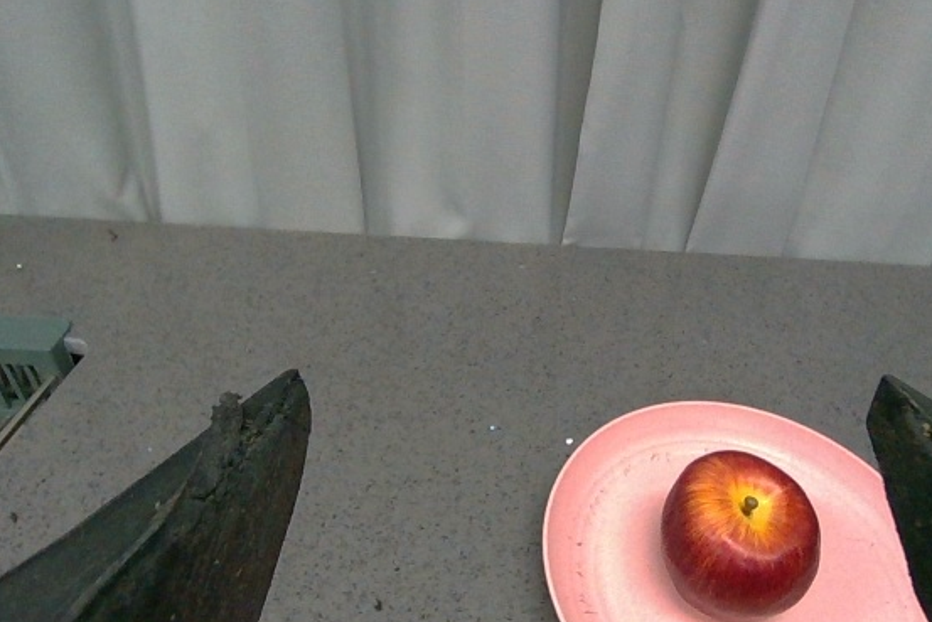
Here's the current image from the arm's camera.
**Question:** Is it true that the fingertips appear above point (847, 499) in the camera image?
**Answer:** yes

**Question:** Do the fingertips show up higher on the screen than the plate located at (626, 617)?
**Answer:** yes

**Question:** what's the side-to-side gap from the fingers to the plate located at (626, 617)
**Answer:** 4.6cm right

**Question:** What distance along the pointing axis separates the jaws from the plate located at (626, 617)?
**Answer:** 13.8cm

